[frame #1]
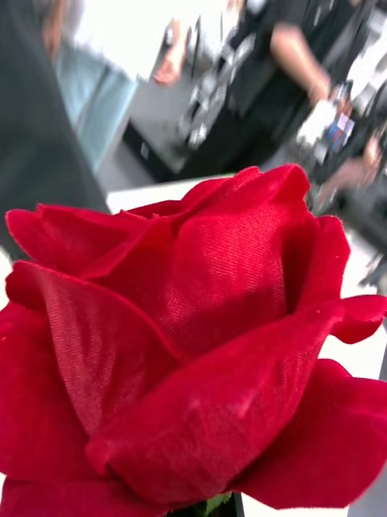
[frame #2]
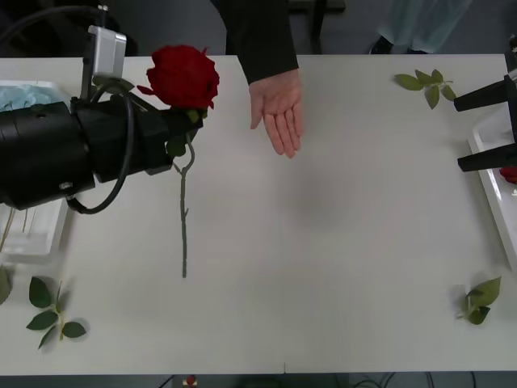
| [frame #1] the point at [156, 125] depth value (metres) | 2.46 |
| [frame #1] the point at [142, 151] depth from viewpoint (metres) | 2.28 |
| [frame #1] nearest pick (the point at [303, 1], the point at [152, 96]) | point at [303, 1] |
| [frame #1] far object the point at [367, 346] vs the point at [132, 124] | point at [132, 124] |
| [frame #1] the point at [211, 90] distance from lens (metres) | 2.18 |
